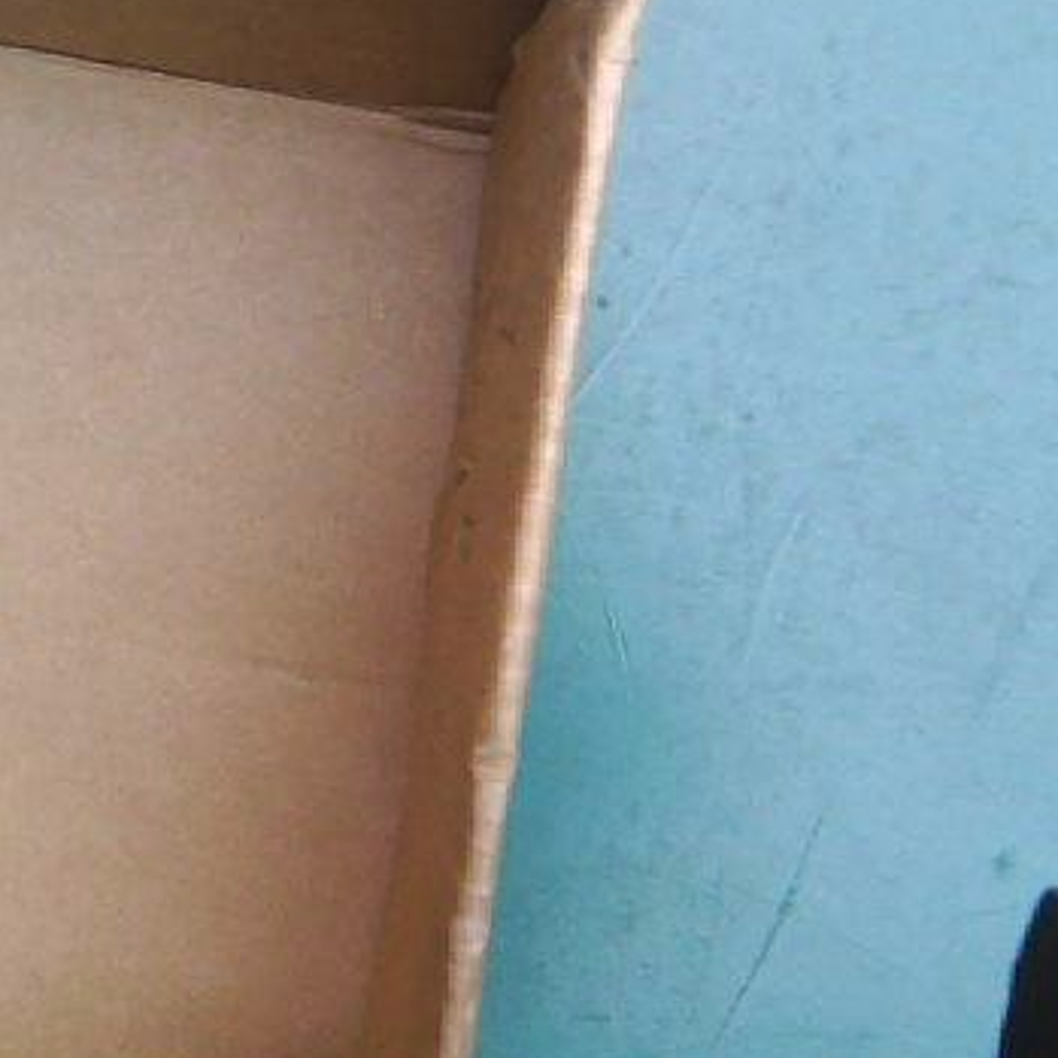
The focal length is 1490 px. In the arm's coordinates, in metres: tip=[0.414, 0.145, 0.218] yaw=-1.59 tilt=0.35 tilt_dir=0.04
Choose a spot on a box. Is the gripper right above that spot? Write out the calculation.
Box: at (19, 356)
Where the gripper would land: (447, 930)
Gap right in the image ~ -0.074 m
Gap up in the image ~ 0.068 m
Image right, in the arm's axes = (cos(yaw), sin(yaw)) = (cos(-1.59), sin(-1.59)) = (-0.019, -1.000)
Image up, in the arm's axes = (-sin(yaw), cos(yaw)) = (1.000, -0.019)
Move = gap right * image right + gap up * image up = -0.074 * (-0.019, -1.000) + 0.068 * (1.000, -0.019) = (0.069, 0.073) m
New position = tip + move = (0.414, 0.145) + (0.069, 0.073) = (0.483, 0.218) m
Length of the move = sqrt(0.069**2 + 0.073**2) = 0.100 m
Lined up (within 0.02 m)? 0.100 >= 0.02, so no
